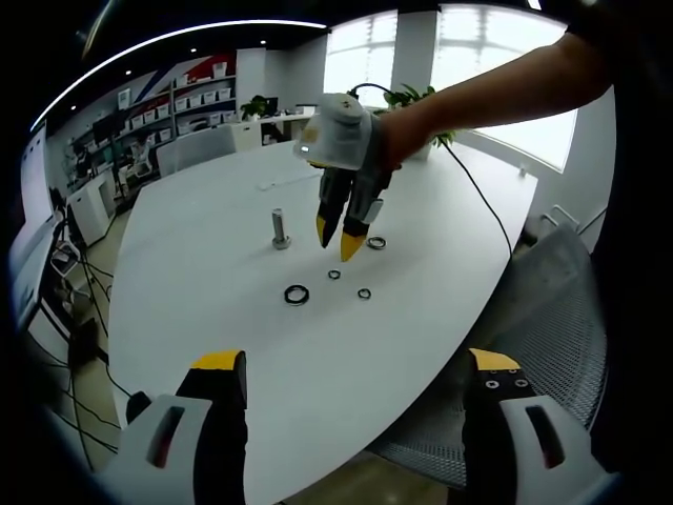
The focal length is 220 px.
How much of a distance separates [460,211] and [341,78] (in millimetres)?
3968

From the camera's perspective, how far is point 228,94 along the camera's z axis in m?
3.244

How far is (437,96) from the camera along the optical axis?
0.193 m

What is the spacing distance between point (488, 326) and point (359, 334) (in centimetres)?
19.7

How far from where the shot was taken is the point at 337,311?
274mm

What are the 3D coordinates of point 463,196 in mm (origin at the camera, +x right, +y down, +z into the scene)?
(358, -194, 622)

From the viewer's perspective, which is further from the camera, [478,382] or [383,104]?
[383,104]

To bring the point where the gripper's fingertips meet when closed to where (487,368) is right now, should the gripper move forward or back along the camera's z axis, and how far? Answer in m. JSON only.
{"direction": "back", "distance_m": 0.036}

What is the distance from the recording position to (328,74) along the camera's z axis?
3129 millimetres

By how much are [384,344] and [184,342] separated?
0.824ft

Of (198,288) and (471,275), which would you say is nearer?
(198,288)

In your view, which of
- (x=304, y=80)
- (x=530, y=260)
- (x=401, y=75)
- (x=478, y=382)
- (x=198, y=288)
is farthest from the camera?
(x=304, y=80)

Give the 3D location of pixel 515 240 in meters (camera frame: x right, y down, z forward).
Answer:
(0.417, -0.044, 0.448)

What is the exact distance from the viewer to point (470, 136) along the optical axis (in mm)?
2043

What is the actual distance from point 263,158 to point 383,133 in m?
0.785

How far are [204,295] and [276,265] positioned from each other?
0.401 ft

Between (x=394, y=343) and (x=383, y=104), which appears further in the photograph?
(x=383, y=104)

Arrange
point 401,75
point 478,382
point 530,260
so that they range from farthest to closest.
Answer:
point 401,75 > point 530,260 > point 478,382

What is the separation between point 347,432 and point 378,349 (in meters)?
0.101

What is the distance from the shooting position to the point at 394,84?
8.010ft

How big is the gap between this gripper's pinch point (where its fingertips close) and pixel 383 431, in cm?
12.2

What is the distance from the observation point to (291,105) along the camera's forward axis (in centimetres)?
408.9

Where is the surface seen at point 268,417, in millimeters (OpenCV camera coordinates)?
(-79, 155, 166)

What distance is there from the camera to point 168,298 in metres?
0.257

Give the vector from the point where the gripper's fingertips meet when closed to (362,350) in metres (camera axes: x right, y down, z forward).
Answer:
(0.011, 0.045, 0.119)

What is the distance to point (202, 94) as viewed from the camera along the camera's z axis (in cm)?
287.5

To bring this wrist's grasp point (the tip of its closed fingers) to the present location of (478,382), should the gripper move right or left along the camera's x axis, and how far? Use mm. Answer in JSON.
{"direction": "right", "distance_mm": 51}
